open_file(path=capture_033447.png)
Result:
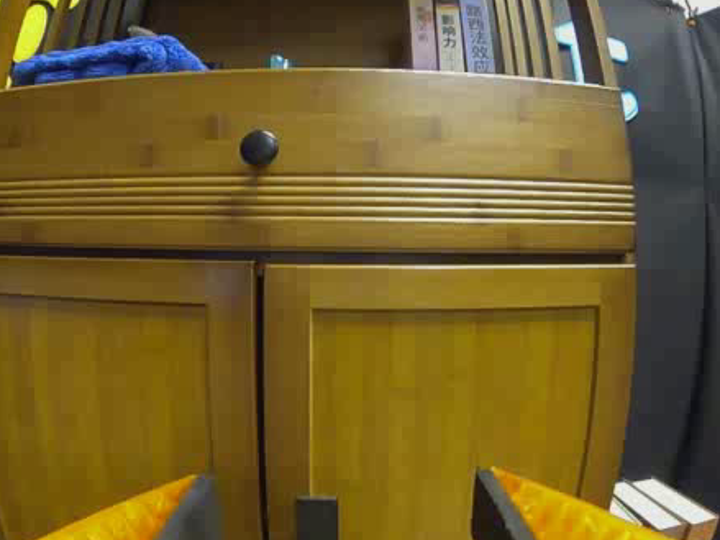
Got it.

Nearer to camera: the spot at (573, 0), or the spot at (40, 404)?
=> the spot at (40, 404)
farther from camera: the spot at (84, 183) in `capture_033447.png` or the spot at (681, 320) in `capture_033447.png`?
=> the spot at (681, 320) in `capture_033447.png`
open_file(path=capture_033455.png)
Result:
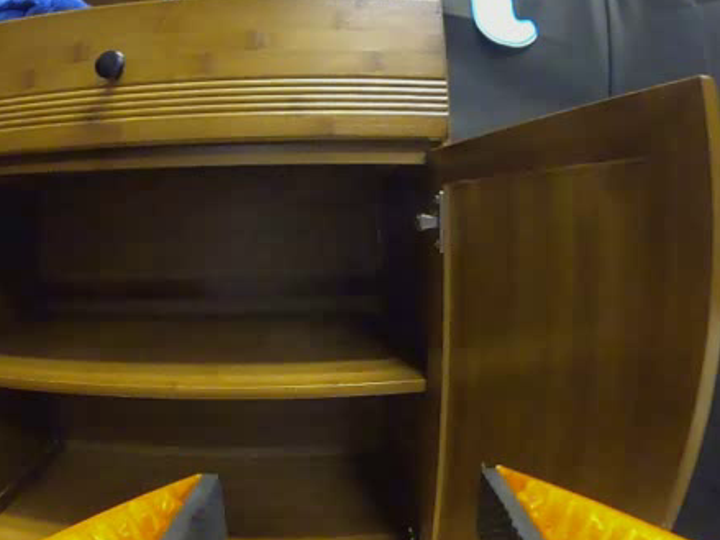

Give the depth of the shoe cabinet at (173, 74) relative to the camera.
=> 39.5 cm
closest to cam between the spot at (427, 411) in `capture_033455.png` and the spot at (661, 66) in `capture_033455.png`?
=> the spot at (427, 411) in `capture_033455.png`
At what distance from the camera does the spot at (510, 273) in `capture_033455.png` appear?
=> 33.2 cm
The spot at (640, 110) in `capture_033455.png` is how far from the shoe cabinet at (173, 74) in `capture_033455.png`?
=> 36.2 cm
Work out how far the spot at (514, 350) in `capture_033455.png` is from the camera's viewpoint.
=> 33.2 cm
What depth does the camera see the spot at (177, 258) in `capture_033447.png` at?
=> 36.1 cm
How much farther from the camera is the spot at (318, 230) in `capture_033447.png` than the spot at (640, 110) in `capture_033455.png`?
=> 16.4 cm
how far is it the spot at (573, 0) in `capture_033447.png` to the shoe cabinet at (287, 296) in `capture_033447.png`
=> 41.4 cm
